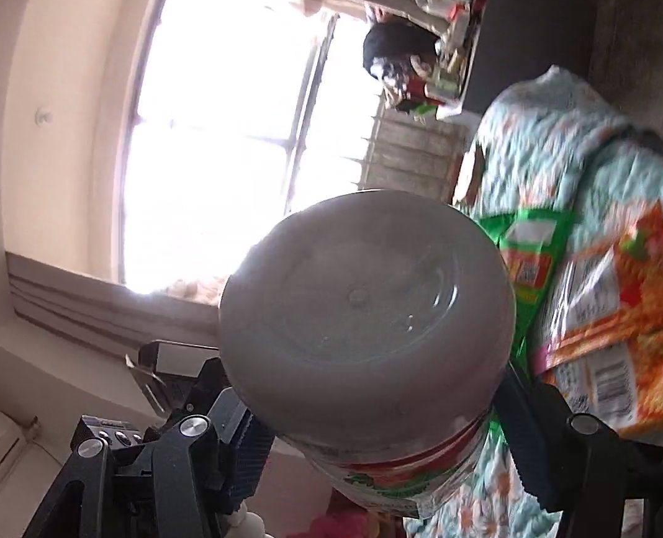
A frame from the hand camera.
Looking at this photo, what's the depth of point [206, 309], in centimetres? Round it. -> around 164 cm
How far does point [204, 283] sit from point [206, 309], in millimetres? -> around 792 mm
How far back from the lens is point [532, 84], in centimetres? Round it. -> around 56 cm
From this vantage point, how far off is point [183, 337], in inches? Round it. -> around 66 in
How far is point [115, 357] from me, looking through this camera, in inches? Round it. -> around 64 in
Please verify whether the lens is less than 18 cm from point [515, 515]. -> nope
